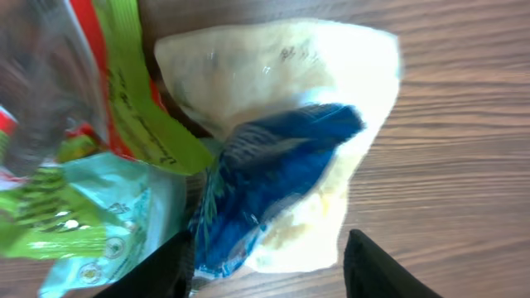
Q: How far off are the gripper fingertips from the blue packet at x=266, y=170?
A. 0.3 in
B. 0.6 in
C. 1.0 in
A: C
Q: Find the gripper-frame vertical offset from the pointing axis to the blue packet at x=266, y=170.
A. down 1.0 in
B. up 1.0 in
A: B
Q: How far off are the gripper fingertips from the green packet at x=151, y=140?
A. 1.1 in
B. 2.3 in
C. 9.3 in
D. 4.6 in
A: B
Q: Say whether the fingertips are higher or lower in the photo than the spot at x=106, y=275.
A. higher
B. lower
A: A
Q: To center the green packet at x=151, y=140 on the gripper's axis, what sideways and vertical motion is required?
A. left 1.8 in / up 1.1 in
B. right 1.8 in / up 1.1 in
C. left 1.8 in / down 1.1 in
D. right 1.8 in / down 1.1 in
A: A
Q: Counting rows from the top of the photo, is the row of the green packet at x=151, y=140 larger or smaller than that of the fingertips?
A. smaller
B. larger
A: A
